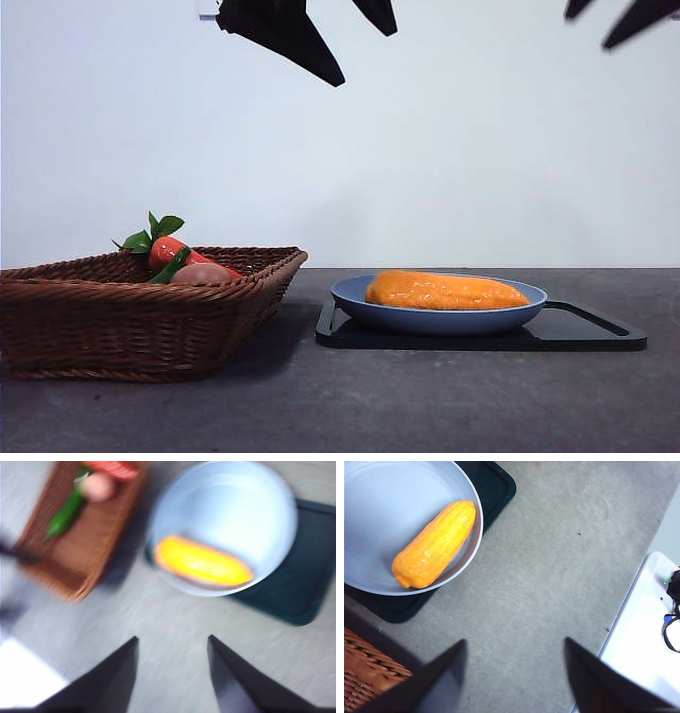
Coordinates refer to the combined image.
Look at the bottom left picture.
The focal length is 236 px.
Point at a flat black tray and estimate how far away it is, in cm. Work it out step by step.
Pixel: (293, 576)
Opposite edges: (269, 613), (317, 503)
Size in pixels = √((317 − 269)² + (613 − 503)²) = 120 px
Physical size ≈ 15.7 cm
Distance = focal length × physical size ÷ size in pixels = 236 × 15.7 ÷ 120 = 30.9 cm
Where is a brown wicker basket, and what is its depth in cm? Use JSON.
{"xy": [73, 555], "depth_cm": 44.9}
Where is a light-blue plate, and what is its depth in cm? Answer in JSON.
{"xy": [237, 508], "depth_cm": 34.8}
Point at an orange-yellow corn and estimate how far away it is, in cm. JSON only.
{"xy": [201, 564], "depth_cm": 31.9}
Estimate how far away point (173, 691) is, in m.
0.35
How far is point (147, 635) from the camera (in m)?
0.38
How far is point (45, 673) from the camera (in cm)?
43.9
